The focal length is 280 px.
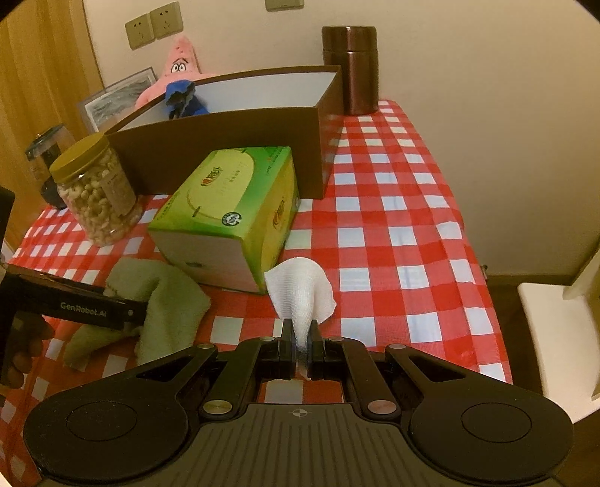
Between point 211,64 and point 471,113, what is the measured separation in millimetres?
680

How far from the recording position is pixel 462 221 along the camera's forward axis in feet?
0.940

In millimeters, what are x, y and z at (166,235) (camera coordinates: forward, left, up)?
(218, 112, 20)

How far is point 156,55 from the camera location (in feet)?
1.706

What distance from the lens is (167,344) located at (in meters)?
0.201

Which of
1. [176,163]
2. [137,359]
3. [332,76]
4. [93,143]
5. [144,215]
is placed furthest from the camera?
[332,76]

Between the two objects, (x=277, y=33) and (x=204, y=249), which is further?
(x=277, y=33)

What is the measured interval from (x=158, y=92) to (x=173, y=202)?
1.530ft

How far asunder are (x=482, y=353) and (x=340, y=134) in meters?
0.402

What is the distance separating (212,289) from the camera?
0.867 ft

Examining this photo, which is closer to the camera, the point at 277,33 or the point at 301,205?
the point at 301,205

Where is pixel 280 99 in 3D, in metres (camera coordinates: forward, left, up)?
(0.472, 0.036, 0.305)

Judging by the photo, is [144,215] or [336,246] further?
[144,215]

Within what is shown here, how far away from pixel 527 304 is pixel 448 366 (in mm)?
708

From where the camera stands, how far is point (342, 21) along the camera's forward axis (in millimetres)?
451

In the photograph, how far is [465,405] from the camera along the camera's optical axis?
52 mm

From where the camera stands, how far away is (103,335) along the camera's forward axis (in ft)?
0.686

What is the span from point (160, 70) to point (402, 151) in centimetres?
64.5

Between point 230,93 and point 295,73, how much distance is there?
0.141 metres

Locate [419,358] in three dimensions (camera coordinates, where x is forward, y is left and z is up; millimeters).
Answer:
(80, -38, -32)

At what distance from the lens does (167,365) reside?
7.6cm

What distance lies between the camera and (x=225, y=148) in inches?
11.91

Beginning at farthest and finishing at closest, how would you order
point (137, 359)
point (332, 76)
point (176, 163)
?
1. point (332, 76)
2. point (176, 163)
3. point (137, 359)
